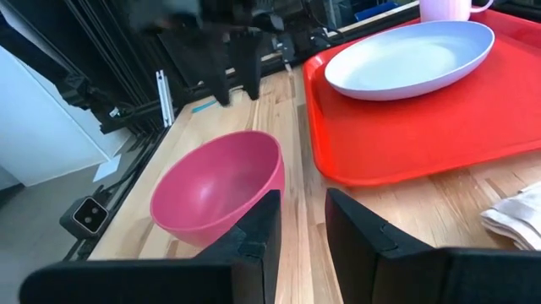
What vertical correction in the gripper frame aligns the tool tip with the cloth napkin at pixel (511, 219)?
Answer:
down by 0.060 metres
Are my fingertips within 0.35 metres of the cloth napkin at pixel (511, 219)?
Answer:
yes
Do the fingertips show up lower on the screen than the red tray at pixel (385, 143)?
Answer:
yes
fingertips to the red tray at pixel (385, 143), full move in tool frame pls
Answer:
right by 0.128 metres, down by 0.056 metres, forward by 0.236 metres
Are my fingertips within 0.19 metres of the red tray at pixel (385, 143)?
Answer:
no
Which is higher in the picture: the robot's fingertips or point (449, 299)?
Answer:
the robot's fingertips
